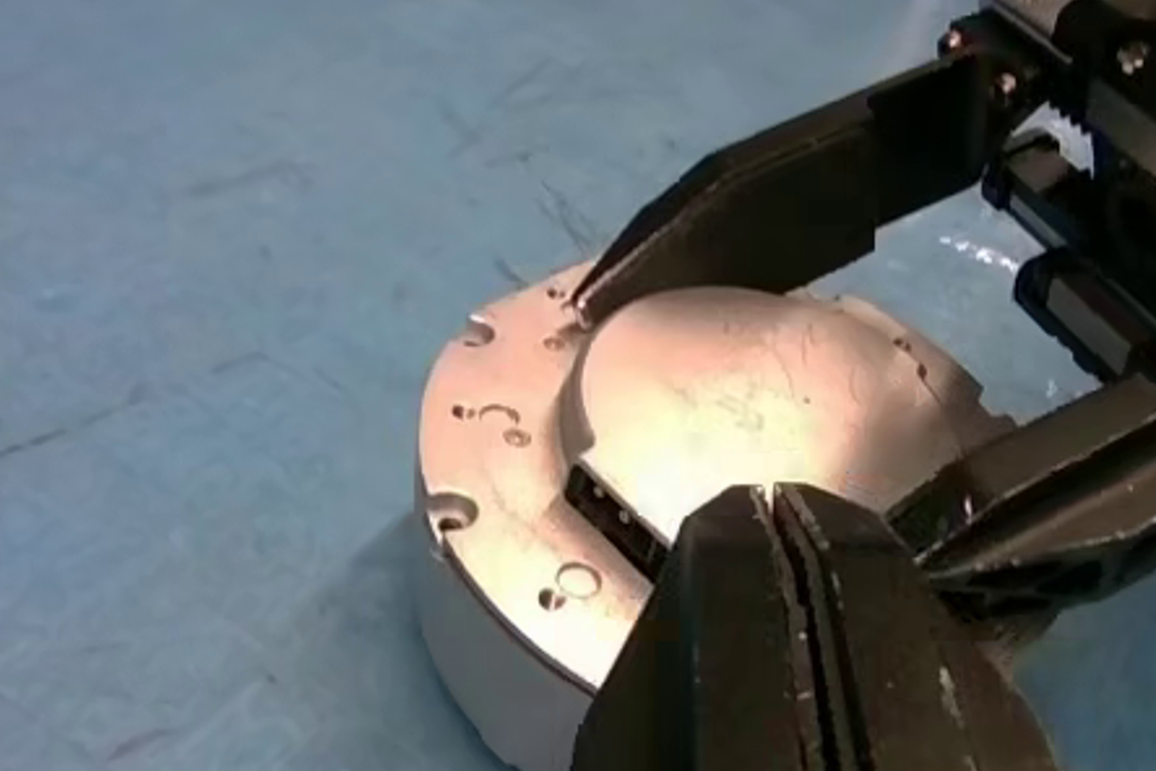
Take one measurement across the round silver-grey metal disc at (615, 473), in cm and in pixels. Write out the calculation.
Real span ≈ 7.3 cm
Edge pixels: (423, 631), (828, 300)
Span in the image = √((828 − 423)² + (631 − 300)²) = 523 px
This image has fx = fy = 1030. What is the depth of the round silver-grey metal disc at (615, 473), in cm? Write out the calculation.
Depth = focal length × real span ÷ span in the image = 1030 × 7.3 ÷ 523 = 14.4 cm
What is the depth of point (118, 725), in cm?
12.7
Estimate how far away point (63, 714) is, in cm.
12.6
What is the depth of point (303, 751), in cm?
13.1
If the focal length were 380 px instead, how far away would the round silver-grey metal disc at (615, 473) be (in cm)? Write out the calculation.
Depth = focal length × real span ÷ span in the image = 380 × 7.3 ÷ 523 = 5.3 cm
